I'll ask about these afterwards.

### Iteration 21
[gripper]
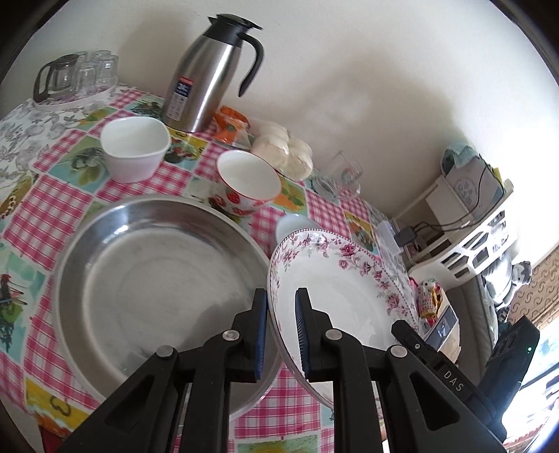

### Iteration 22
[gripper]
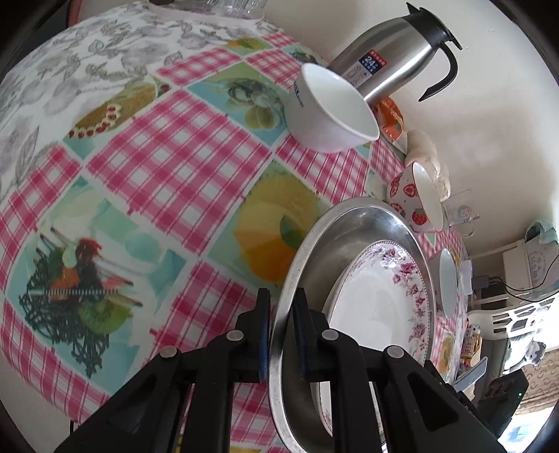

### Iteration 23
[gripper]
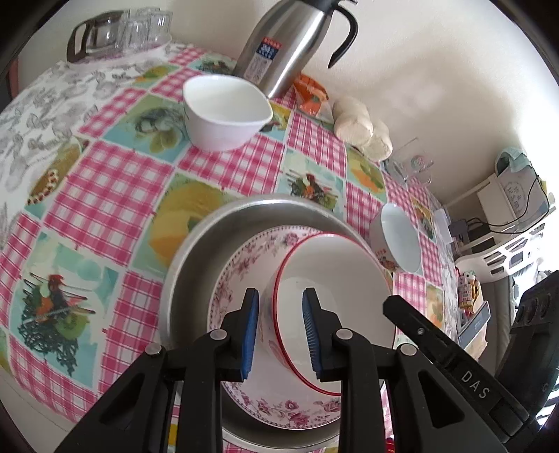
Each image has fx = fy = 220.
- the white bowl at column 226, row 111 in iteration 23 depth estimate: 26.9 cm
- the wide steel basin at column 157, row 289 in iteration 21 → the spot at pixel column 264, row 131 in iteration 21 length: 39.7 cm
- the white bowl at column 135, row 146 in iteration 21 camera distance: 28.2 cm
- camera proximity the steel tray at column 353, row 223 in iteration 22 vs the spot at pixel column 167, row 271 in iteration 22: the spot at pixel column 167, row 271 in iteration 22
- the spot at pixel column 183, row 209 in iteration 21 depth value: 22.3 cm
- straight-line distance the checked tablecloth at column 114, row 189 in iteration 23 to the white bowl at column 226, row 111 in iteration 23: 19.3 cm
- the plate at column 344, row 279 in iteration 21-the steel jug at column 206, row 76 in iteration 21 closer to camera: the plate
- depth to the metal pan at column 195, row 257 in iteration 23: 14.1 cm
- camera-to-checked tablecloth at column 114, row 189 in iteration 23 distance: 17.3 cm
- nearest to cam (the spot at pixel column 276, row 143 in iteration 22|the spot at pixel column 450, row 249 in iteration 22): the spot at pixel column 276, row 143 in iteration 22
